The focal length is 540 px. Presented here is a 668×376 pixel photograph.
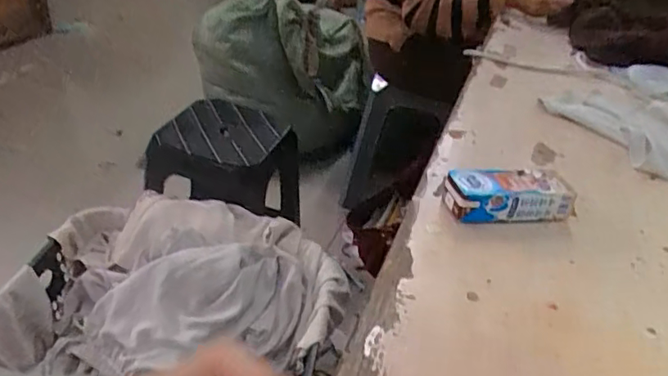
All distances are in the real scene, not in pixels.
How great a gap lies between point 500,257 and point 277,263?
57.3 cm

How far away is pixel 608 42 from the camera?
1018 millimetres

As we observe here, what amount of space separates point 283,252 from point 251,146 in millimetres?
289

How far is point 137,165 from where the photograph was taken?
75.32 inches

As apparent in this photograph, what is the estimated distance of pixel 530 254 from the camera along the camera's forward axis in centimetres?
56.1

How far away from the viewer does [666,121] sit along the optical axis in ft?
2.643

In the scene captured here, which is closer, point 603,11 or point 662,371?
point 662,371

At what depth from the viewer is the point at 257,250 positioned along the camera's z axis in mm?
1060

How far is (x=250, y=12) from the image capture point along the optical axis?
168.5 centimetres

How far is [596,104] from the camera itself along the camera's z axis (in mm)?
835

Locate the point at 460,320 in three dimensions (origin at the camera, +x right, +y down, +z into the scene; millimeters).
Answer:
(112, 118, 482)

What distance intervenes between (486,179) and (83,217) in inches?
33.73

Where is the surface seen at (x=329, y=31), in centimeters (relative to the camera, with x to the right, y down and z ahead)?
(-1.5, -52.7, 182.2)

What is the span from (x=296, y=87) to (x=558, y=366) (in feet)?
4.933

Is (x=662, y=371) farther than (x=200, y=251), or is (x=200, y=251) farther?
(x=200, y=251)

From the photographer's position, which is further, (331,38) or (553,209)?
(331,38)

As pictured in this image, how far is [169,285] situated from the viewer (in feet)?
3.227

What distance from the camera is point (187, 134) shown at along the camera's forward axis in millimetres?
1221

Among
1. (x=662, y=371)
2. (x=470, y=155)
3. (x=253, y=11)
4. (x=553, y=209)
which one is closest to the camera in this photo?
(x=662, y=371)

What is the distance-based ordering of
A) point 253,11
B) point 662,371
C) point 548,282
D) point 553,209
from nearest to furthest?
1. point 662,371
2. point 548,282
3. point 553,209
4. point 253,11

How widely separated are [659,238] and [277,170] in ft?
2.570

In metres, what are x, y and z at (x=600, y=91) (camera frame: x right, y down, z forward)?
(0.423, -0.154, 0.860)

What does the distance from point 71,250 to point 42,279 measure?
0.295ft
